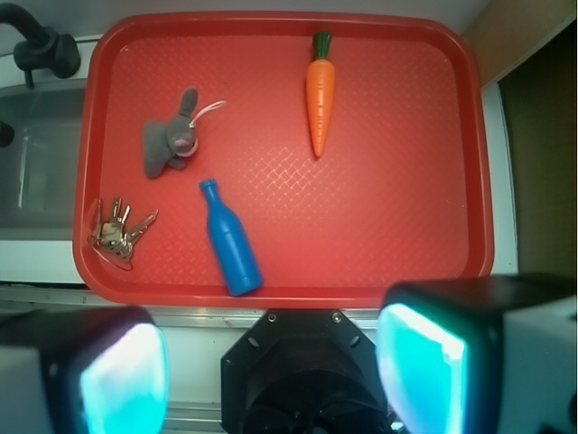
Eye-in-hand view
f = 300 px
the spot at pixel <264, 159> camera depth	29.7 cm
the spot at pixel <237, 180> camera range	29.5 cm
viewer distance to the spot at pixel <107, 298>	27.2 cm
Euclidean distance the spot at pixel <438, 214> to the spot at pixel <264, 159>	18.3 cm
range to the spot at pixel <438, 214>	29.4 cm
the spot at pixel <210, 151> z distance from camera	29.7 cm
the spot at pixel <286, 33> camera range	30.8 cm
